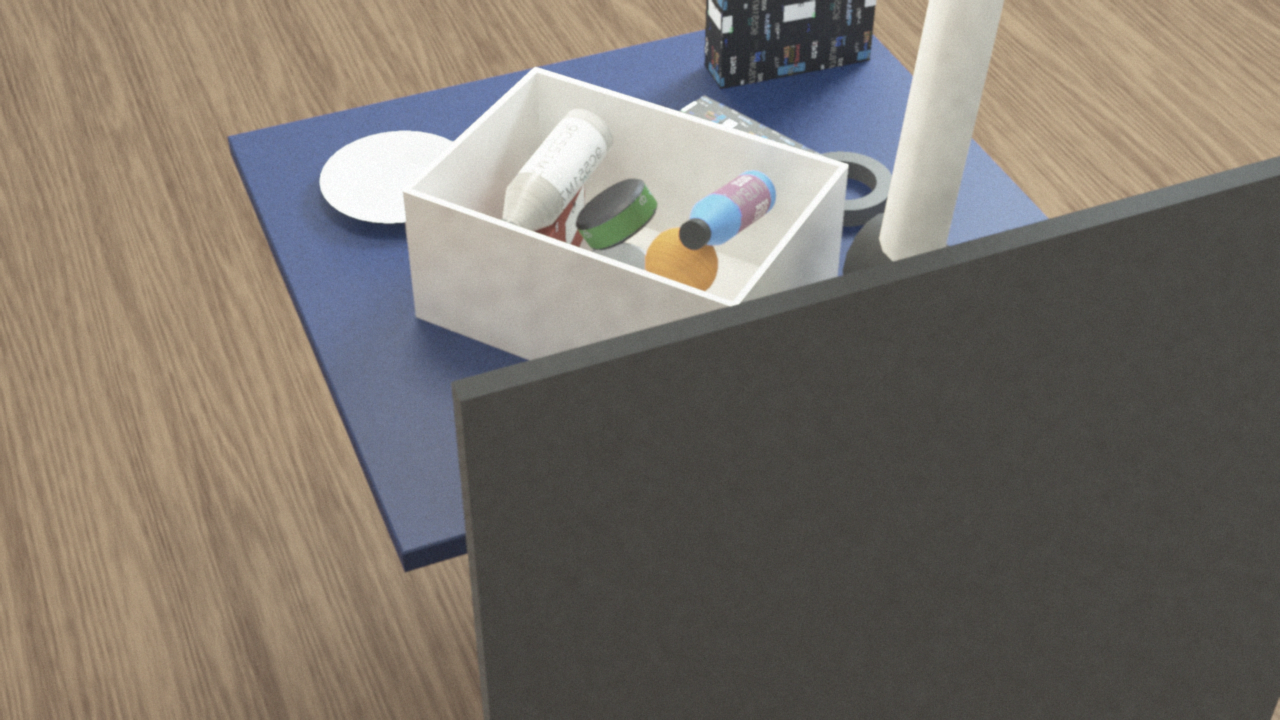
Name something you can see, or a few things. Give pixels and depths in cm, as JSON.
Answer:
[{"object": "can", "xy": [616, 214], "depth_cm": 182.4}, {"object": "bottle", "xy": [728, 211], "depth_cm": 177.8}]

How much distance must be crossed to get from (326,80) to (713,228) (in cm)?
211.0

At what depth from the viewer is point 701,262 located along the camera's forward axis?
1.798 meters

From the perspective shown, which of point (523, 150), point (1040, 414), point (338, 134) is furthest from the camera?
point (338, 134)

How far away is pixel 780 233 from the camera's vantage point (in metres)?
1.946

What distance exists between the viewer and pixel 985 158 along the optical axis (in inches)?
84.61

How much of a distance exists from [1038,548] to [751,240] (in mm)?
576

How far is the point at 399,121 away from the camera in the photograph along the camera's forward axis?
2.207 metres

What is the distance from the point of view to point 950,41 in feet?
5.323

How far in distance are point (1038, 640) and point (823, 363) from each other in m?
0.498

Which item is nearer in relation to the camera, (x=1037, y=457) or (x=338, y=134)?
(x=1037, y=457)

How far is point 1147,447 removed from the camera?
4.911 ft

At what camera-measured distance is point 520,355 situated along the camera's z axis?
1.884 metres

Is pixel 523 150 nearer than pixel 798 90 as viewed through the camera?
Yes

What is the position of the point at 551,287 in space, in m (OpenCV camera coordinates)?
(-0.089, -0.073, 1.794)

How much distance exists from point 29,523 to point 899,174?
1.653m

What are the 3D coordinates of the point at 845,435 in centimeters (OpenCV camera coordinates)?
(15.3, 5.6, 132.9)

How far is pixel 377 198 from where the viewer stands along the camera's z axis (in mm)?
2083
